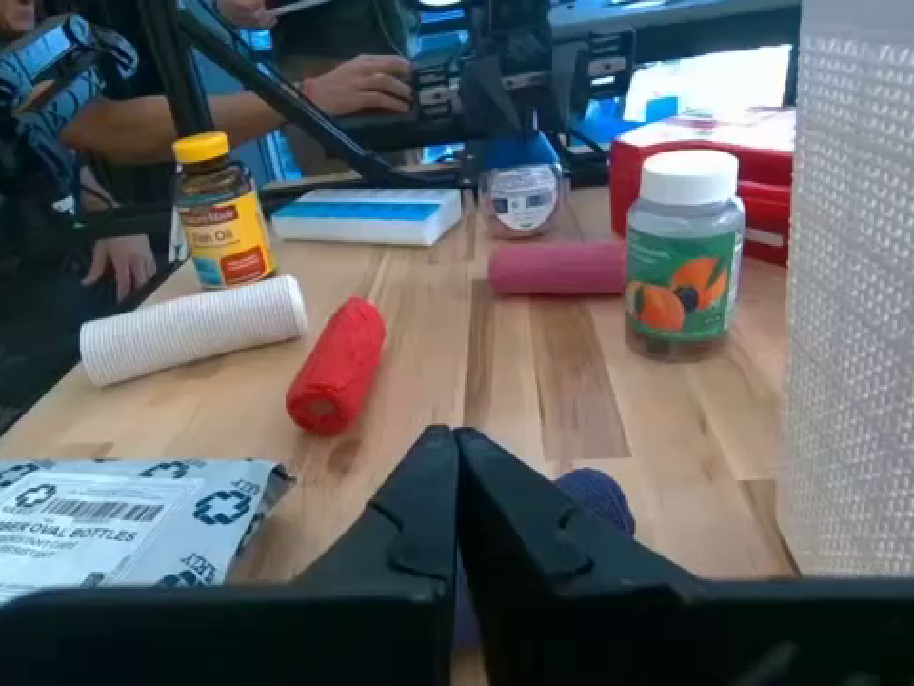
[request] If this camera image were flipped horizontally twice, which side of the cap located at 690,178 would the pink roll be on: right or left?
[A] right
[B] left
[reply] [B]
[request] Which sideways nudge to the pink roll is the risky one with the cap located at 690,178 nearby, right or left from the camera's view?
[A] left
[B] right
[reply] [B]
